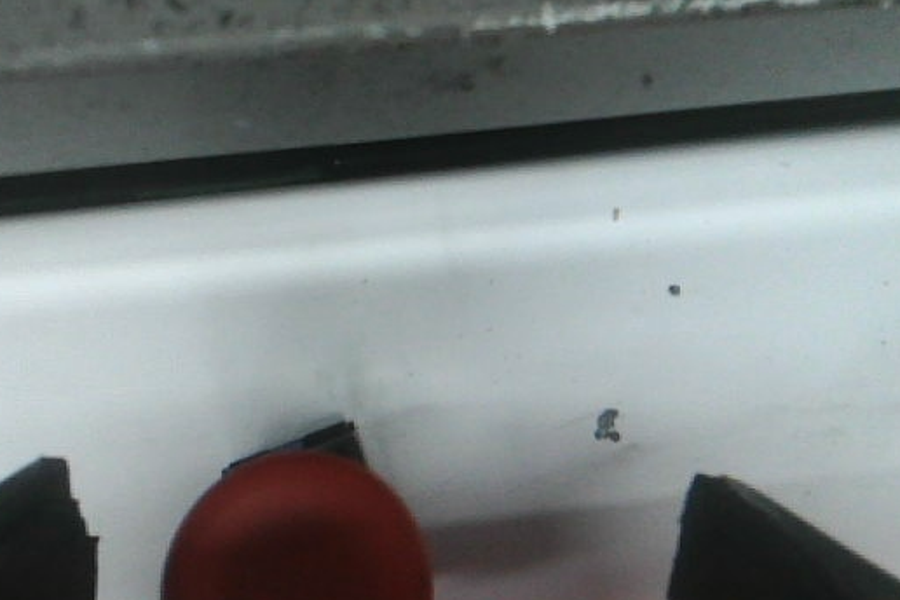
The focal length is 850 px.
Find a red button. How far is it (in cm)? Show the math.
Pixel: (297, 574)
Edges: (163, 593), (431, 593)
Size in the image = 431 - 163 = 268 px
Real size ≈ 3.8 cm
Distance = focal length × real size / size in the image = 850 × 3.8 / 268 = 12.1 cm
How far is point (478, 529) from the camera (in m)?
0.193
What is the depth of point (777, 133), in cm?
20.9
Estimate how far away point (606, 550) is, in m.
0.193
